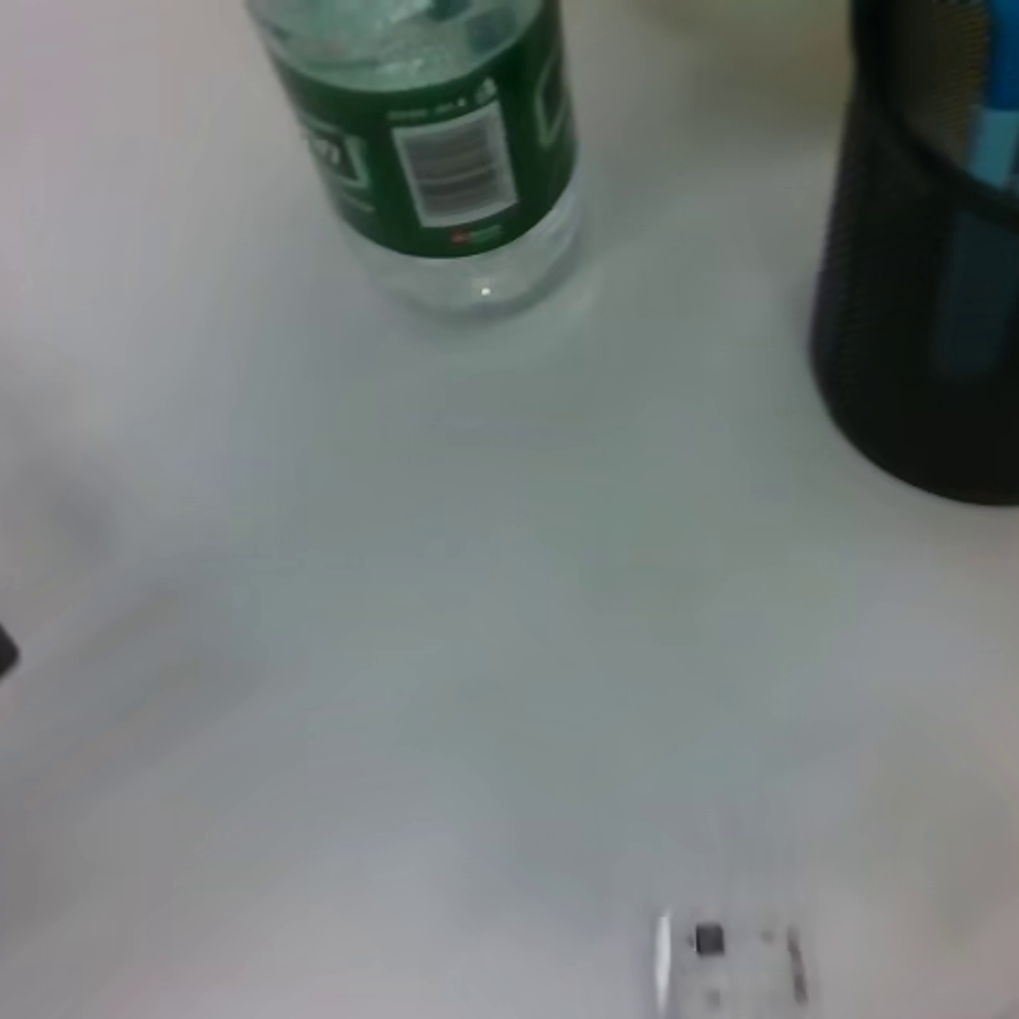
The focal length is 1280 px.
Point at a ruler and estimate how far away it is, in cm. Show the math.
Location: (735, 962)
Edges: (657, 963), (807, 963)
Apparent size = 807 − 657 = 150 px
Real size ≈ 2.9 cm
Distance = focal length × real size ÷ apparent size = 1280 × 2.9 ÷ 150 = 24.7 cm
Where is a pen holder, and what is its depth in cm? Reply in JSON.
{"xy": [1017, 298], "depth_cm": 21.1}
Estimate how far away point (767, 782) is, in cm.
26.1
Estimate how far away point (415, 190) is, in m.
0.263
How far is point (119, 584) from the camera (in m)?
0.291
